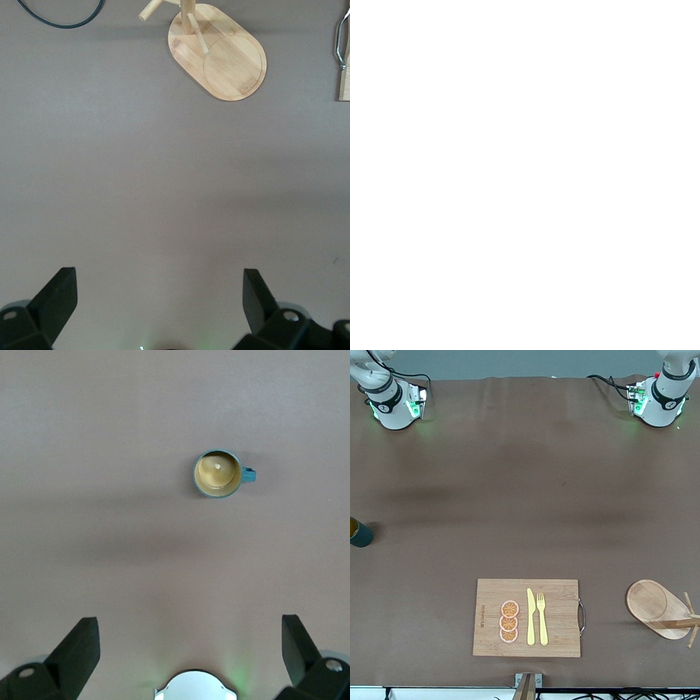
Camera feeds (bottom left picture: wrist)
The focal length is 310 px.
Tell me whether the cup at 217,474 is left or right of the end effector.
Right.
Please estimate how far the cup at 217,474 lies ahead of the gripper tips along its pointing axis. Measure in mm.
435 mm.
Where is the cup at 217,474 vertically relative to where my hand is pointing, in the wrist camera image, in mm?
Up by 74 mm.
